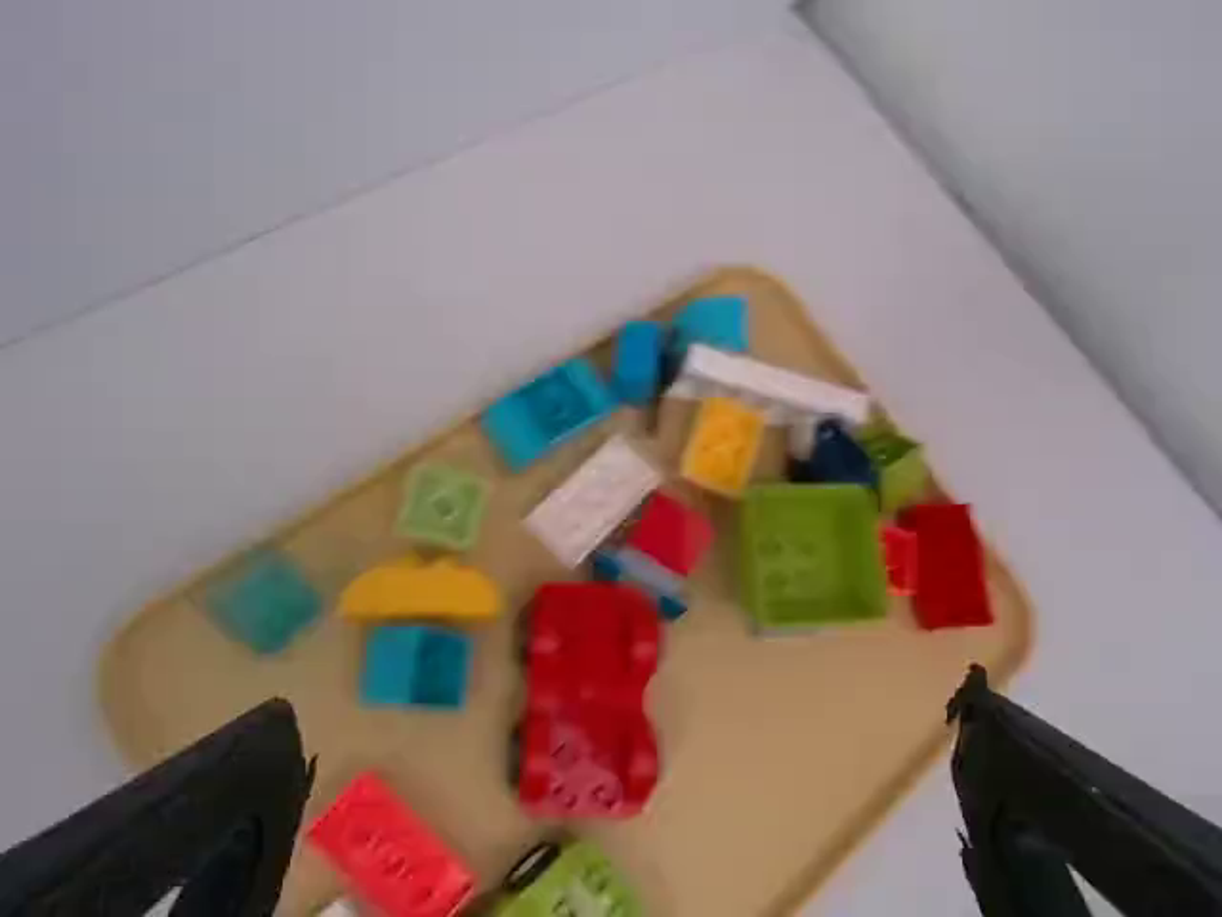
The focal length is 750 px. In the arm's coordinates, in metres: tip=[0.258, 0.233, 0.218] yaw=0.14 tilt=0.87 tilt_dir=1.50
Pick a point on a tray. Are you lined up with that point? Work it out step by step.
Tray: at (776, 738)
Going straight down, the gripper lands at: (491, 758)
Error right in the picture: about 0.134 m
Error up in the picture: about 0.009 m
Picture right, in the arm's axes = (cos(yaw), sin(yaw)) = (cos(0.14), sin(0.14)) = (0.990, 0.140)
Picture up, in the arm's axes = (-sin(yaw), cos(yaw)) = (-0.140, 0.990)
Move = error right * picture right + error up * picture up = 0.134 * (0.990, 0.140) + 0.009 * (-0.140, 0.990) = (0.131, 0.028) m
Target = tip + move = (0.258, 0.233) + (0.131, 0.028) = (0.389, 0.261) m
Length of the move = sqrt(0.131^2 + 0.028^2) = 0.134 m
Lined up (within 0.02 m)? 0.134 >= 0.02, so no
